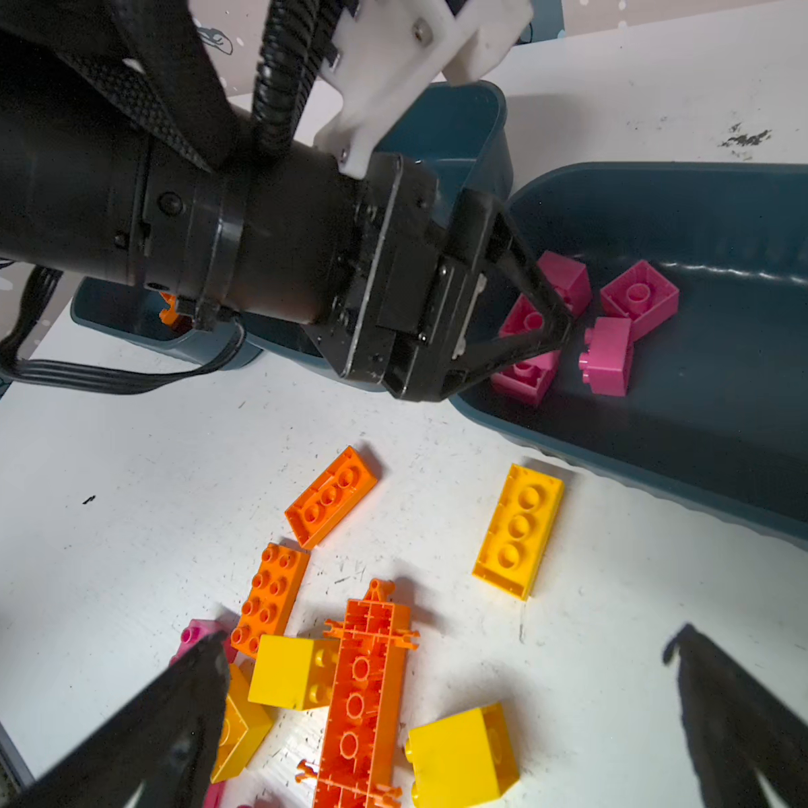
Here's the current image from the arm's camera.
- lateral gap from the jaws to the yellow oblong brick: 38 millimetres to the right
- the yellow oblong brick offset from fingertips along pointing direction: 135 millimetres
